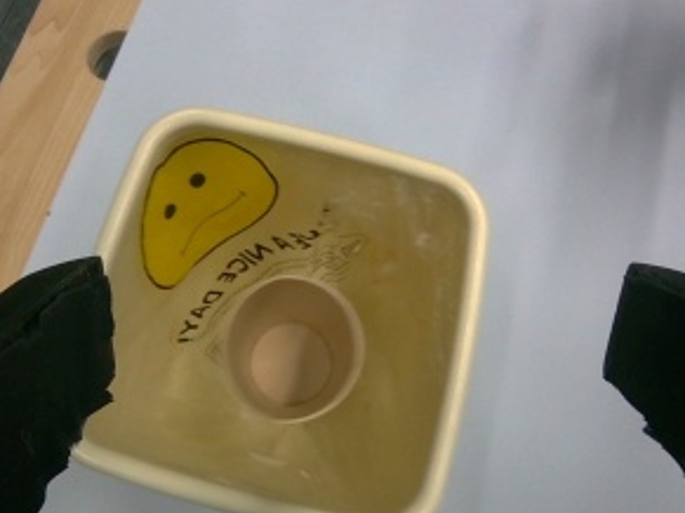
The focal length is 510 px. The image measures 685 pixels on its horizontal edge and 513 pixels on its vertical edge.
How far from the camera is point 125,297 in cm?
22.6

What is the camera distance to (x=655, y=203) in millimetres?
390

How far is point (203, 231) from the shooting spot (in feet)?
0.89

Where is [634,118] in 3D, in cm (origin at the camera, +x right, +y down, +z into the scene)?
(22.5, -10.6, 40.8)

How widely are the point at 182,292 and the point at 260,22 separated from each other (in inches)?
10.06

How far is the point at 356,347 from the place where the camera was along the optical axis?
316mm

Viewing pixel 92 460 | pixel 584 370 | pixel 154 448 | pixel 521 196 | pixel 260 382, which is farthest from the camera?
pixel 521 196

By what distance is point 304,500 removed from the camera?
20.0cm

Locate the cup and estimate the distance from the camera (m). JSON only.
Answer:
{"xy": [295, 351], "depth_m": 0.331}

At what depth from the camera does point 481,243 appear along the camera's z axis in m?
0.22

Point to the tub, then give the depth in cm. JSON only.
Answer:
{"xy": [462, 368], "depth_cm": 20.3}

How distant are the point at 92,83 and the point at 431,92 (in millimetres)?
281

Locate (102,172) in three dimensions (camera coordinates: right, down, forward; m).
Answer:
(-0.182, -0.063, 0.375)

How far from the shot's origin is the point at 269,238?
0.29 metres

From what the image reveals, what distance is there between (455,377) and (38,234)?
1.036 ft

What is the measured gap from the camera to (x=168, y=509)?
0.32m

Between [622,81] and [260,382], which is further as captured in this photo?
[622,81]

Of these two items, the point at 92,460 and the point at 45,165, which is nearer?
the point at 92,460
